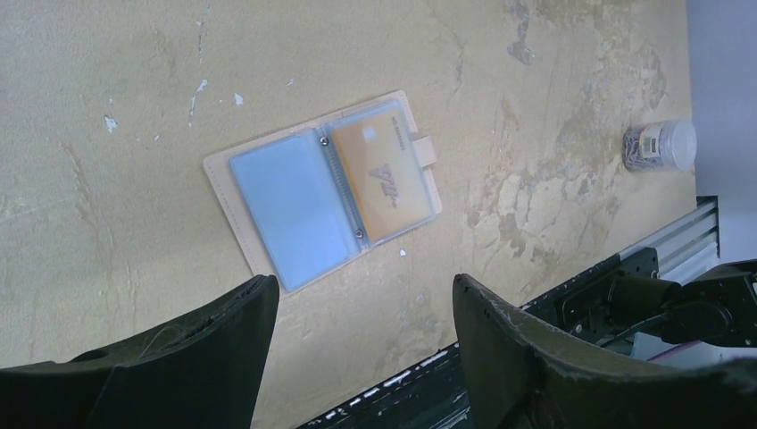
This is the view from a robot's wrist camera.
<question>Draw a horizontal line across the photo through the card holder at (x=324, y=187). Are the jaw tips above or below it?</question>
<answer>Below.</answer>
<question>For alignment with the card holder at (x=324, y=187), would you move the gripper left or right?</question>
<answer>Left.</answer>
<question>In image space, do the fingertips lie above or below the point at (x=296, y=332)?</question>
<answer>Above.</answer>
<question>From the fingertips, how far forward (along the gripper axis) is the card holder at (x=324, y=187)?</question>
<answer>11.0 cm.</answer>
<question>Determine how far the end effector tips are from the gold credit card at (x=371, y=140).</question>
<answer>14.7 cm.</answer>
